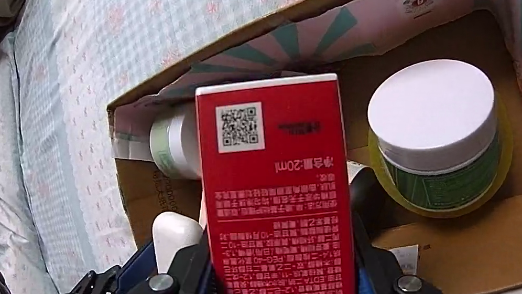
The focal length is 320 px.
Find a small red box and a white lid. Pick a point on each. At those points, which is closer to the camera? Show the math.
Small red box: pixel (269, 138), depth ≈ 9.1 cm
White lid: pixel (432, 119), depth ≈ 14.4 cm
Depths: 9.1 < 14.4
Answer: small red box
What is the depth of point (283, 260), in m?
0.09
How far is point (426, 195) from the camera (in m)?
0.16
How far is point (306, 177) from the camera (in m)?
0.09
